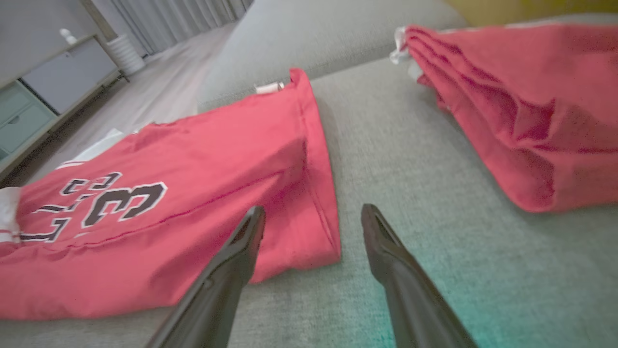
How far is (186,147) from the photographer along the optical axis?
0.791 feet

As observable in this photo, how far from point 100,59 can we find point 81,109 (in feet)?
1.689

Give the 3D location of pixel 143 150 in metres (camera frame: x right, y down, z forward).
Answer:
(-0.193, -0.050, 0.274)

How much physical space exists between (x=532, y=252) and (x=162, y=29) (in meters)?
4.038

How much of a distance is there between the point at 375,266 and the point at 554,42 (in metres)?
0.171

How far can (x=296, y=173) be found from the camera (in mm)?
138

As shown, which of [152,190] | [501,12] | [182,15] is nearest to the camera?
[152,190]

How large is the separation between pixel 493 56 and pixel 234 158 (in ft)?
0.589

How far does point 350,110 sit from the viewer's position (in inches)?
8.16

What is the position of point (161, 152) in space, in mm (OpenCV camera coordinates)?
(-158, -43, 252)

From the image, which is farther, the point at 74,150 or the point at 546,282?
the point at 74,150

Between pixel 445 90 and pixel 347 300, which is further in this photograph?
pixel 445 90

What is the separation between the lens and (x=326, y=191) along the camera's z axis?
142 millimetres

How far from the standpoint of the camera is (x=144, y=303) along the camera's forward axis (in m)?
0.121

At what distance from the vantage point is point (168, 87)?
1.833m

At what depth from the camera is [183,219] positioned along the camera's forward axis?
0.145 meters

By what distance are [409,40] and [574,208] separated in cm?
13.8

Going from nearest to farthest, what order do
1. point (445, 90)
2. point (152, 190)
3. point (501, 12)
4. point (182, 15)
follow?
point (445, 90), point (152, 190), point (501, 12), point (182, 15)

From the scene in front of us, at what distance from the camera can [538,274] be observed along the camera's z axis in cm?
9.5

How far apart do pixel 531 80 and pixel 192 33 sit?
3855 mm

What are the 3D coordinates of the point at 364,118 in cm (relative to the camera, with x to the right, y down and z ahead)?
(4.5, -6.1, 19.4)

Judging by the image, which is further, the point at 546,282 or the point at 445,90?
the point at 445,90

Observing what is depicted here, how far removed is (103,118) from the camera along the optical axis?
185.0cm
